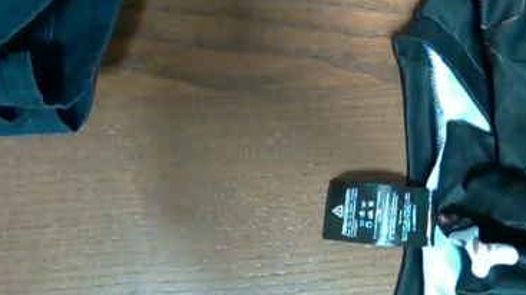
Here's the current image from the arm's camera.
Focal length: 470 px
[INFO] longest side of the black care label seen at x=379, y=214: 52 mm
